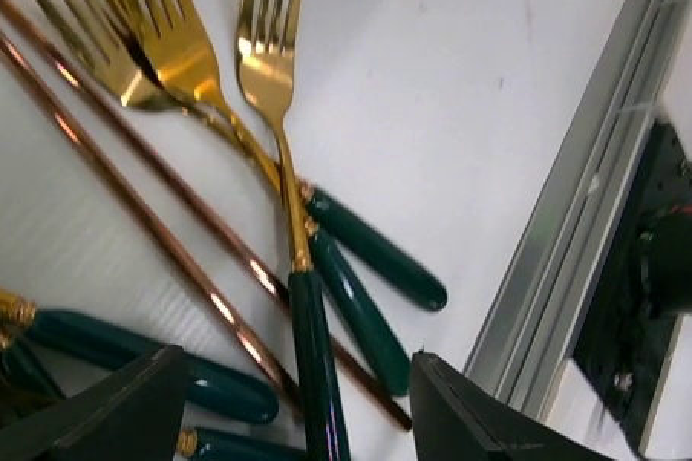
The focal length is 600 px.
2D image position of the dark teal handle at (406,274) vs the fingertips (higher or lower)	higher
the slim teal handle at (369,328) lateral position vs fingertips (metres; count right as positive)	0.025
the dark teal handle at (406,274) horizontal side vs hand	right
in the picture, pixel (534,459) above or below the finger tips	below
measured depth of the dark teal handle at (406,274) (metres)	0.236
